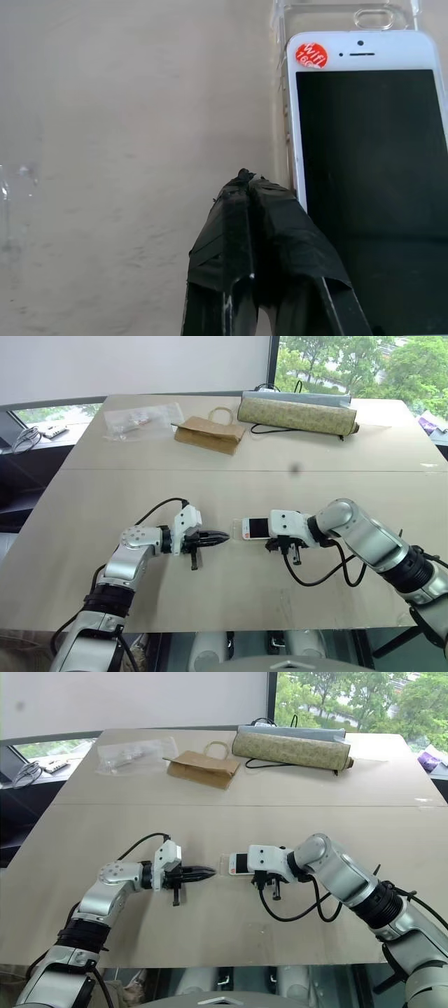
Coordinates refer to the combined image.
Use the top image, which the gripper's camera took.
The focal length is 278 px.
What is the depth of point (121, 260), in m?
0.10
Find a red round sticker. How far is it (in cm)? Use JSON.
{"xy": [312, 56], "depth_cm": 10.4}
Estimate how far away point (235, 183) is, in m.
0.09
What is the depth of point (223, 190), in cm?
8.6
